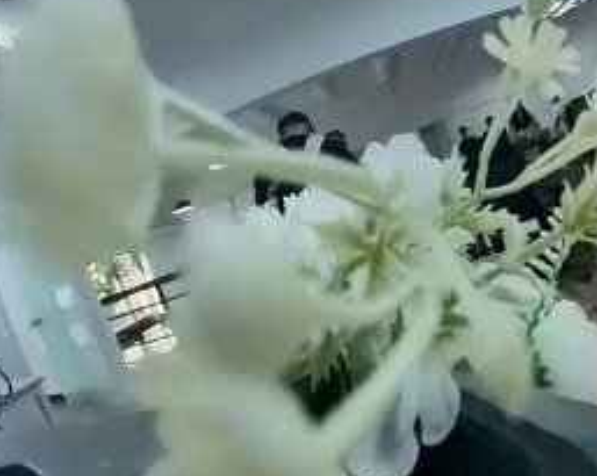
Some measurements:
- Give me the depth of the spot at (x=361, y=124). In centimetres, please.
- 566.5 centimetres.
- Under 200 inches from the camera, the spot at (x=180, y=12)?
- Yes.
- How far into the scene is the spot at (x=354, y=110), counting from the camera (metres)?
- 5.624 metres.
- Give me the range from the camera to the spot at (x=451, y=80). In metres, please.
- 5.159 metres.
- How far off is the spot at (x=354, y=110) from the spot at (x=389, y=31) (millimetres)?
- 2894 millimetres.
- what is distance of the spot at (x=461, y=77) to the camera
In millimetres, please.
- 5116 millimetres.
